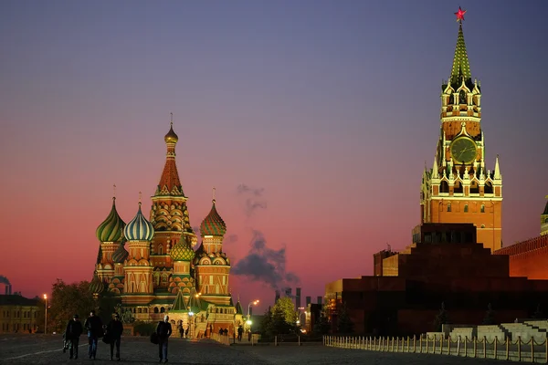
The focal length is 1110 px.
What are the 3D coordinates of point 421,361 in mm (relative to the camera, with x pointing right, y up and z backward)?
(4789, -5827, -35906)

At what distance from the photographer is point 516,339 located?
3969cm

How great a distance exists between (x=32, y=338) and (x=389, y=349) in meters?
25.0

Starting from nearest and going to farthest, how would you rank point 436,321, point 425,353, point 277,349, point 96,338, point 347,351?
point 96,338, point 425,353, point 347,351, point 277,349, point 436,321

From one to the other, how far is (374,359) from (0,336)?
36990 mm

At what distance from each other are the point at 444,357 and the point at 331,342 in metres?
32.8

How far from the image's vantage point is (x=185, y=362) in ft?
118

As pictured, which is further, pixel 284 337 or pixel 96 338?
pixel 284 337

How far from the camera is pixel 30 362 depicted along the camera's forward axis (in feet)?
105

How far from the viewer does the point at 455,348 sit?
1588 inches

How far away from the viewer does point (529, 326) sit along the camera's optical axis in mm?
40906

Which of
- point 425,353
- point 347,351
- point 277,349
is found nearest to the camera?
point 425,353

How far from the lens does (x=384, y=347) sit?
164ft

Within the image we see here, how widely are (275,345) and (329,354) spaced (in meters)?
24.3

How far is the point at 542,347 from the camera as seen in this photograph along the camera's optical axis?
35938 millimetres

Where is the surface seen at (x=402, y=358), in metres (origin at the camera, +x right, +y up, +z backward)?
(4.51, -6.18, -38.88)

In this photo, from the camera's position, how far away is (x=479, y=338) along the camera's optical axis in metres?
44.1

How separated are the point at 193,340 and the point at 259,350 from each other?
15.7 m

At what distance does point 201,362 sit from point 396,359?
671cm

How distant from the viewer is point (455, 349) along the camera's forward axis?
39.6m

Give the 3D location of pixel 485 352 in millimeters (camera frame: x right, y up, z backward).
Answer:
(6907, -5564, -36125)

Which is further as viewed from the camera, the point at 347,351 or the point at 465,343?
the point at 347,351
